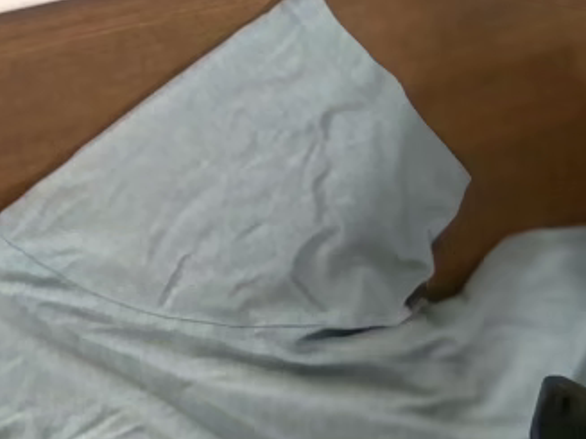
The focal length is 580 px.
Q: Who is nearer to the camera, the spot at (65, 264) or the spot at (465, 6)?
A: spot at (65, 264)
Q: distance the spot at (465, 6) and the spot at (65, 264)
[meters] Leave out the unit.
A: 0.298
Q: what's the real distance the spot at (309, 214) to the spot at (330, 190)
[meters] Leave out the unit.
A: 0.019
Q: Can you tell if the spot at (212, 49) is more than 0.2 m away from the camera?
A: yes
